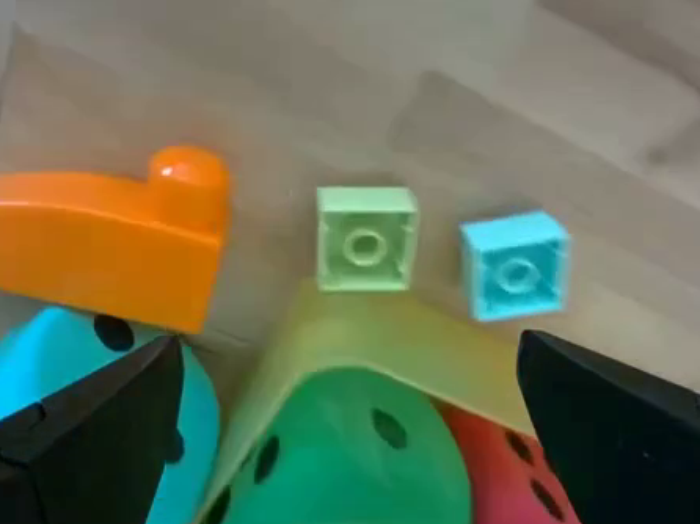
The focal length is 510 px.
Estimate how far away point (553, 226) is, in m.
0.18
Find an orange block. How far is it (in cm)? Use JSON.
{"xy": [94, 243], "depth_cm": 16.1}
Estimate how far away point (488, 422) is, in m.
0.21
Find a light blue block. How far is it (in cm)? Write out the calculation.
Pixel: (514, 245)
Edges: (463, 274), (569, 258)
Span in the image = sqrt((569 - 463)^2 + (274 - 258)^2) = 107 px
Physical span: about 3.6 cm
Distance from the camera = focal length * physical span / span in the image = 510 * 3.6 / 107 = 17.2 cm
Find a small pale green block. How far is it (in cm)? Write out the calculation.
Pixel: (368, 215)
Edges: (367, 189), (367, 291)
Span in the image = 291 - 189 = 102 px
Physical span: about 3.6 cm
Distance from the camera = focal length * physical span / span in the image = 510 * 3.6 / 102 = 18.0 cm
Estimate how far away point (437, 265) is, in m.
0.20
